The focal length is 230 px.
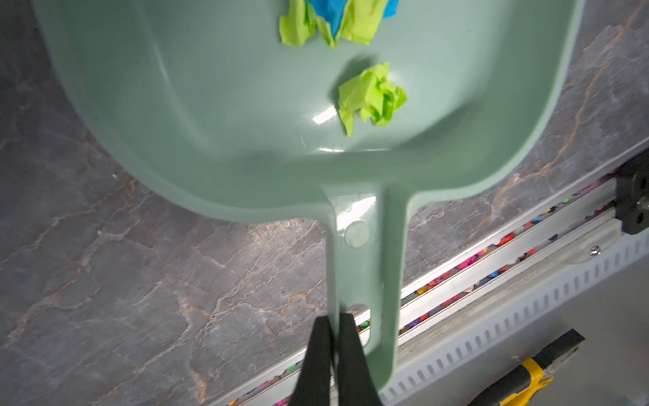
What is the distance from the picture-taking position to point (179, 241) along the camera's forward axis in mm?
137

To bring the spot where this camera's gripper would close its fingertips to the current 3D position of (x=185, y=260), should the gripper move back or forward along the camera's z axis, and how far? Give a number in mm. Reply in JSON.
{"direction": "forward", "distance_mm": 48}

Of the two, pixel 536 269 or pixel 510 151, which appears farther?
pixel 536 269

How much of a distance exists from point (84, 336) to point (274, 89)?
19.5cm

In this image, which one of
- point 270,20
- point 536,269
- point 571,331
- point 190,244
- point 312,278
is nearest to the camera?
point 270,20

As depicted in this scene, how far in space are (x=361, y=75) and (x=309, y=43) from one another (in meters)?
0.02

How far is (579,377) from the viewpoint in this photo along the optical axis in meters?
0.29

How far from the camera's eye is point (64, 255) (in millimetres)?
128

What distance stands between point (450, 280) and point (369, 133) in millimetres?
161

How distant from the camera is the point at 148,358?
0.539ft

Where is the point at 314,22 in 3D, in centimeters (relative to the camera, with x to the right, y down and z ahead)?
(-0.5, -5.9, 8.1)

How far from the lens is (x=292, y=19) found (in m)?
0.08

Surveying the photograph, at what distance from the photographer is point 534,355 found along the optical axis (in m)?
0.26

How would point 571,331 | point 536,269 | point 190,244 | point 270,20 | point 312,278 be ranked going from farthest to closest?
point 571,331 > point 536,269 > point 312,278 > point 190,244 > point 270,20

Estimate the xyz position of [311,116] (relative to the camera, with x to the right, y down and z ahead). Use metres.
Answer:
(-0.007, -0.032, 0.092)

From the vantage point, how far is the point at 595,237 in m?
0.20

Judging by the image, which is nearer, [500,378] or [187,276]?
[187,276]

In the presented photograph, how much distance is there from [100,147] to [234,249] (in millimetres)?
82

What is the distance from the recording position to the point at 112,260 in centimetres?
13.4

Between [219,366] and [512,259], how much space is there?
26.1cm

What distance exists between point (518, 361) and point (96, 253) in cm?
39.3

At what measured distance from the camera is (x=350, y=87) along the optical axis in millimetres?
89

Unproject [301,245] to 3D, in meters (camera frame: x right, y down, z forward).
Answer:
(-0.018, 0.028, 0.153)

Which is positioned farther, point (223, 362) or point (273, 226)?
point (223, 362)

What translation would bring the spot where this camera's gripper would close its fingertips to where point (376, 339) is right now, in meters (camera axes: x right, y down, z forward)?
(0.021, 0.004, 0.003)

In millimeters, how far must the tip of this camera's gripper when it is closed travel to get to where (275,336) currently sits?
106

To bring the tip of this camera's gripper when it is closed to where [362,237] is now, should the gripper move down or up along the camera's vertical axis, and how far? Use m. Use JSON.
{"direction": "up", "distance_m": 0.038}
